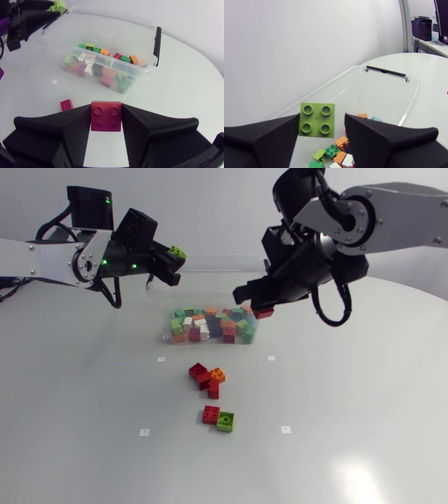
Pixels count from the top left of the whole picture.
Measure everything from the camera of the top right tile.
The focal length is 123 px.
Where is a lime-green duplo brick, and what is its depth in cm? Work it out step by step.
Pixel: (317, 120)
Edge pixels: (316, 137), (317, 103)
Span in the image = sqrt((317 - 316)^2 + (137 - 103)^2) = 34 px
True span: about 2.8 cm
Depth = focal length * true span / span in the image = 123 * 2.8 / 34 = 10.1 cm
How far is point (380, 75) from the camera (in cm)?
26.6
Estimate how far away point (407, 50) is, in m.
0.754
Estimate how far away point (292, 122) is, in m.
0.083
